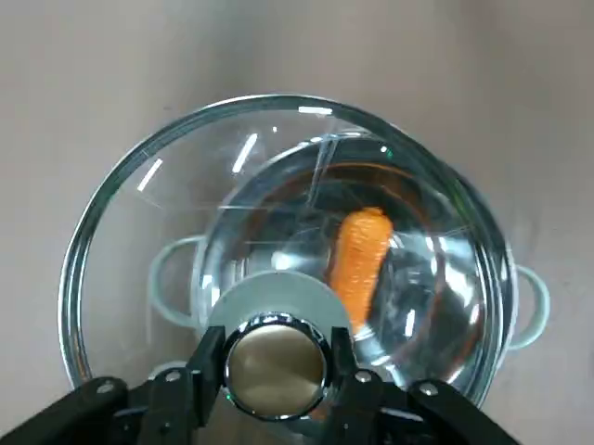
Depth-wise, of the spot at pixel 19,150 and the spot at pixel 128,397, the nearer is the spot at pixel 128,397.
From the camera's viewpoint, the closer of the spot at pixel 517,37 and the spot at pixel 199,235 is the spot at pixel 199,235.
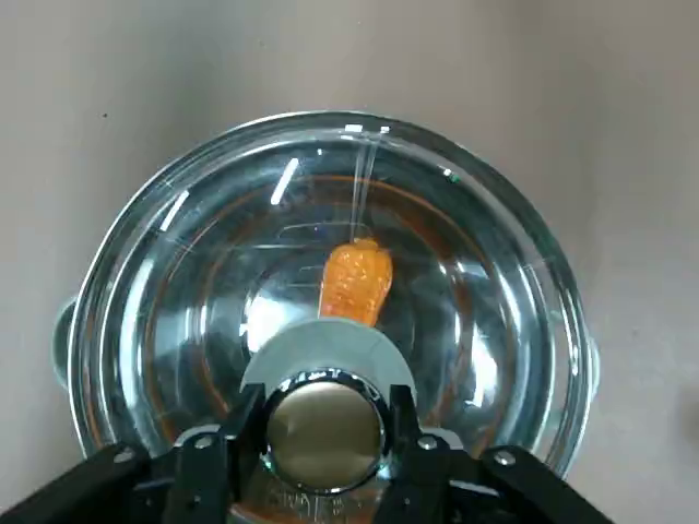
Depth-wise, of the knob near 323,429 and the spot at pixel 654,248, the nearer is the knob near 323,429.
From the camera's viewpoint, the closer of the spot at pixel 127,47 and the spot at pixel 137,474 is the spot at pixel 137,474.
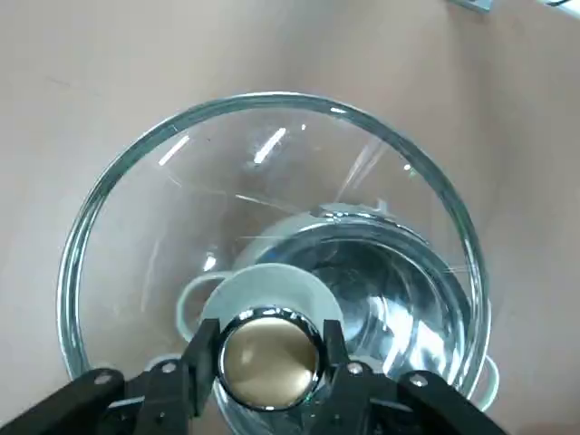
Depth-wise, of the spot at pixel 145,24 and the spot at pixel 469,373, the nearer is the spot at pixel 469,373.
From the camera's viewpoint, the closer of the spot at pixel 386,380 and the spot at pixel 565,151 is the spot at pixel 386,380.
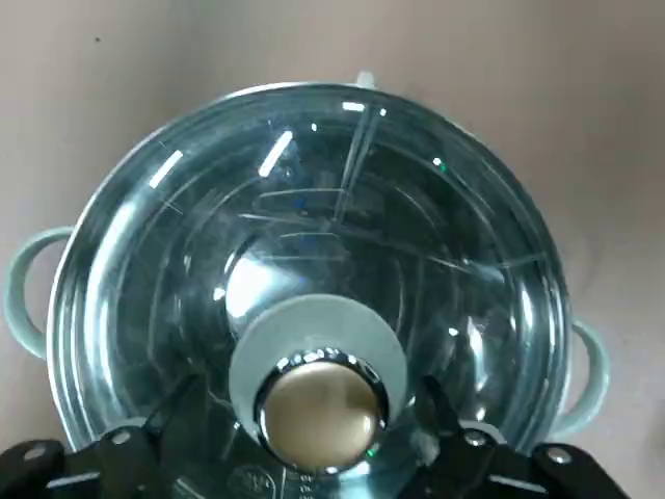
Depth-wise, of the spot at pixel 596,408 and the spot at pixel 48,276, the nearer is the spot at pixel 596,408.
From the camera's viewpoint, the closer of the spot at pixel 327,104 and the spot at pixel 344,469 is the spot at pixel 344,469.
